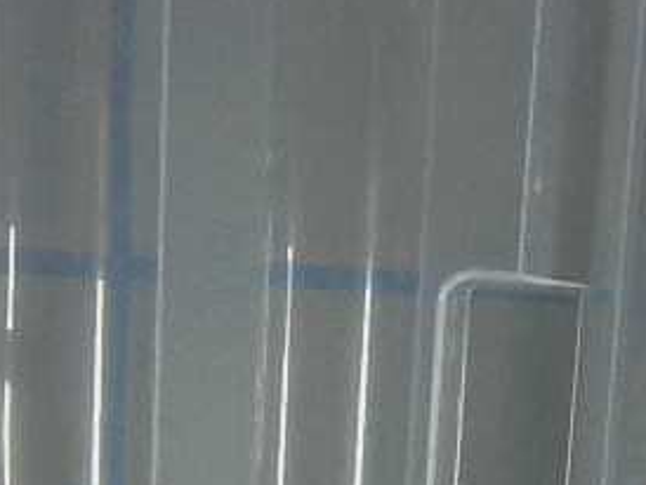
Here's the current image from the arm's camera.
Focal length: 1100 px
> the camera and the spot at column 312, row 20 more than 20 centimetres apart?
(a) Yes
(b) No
(a)
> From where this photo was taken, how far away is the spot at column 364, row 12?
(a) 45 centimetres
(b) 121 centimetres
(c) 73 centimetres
(a)
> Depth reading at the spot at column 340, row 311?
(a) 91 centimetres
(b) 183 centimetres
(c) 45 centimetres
(c)
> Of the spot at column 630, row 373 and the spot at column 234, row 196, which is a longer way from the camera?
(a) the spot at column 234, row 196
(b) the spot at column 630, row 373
(a)
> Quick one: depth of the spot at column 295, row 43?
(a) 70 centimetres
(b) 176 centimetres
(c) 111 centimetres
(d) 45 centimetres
(d)
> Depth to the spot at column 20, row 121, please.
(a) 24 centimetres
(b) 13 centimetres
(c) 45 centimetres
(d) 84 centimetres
(c)
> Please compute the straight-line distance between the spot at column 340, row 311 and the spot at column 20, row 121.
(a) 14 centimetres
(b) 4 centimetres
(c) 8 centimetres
(a)
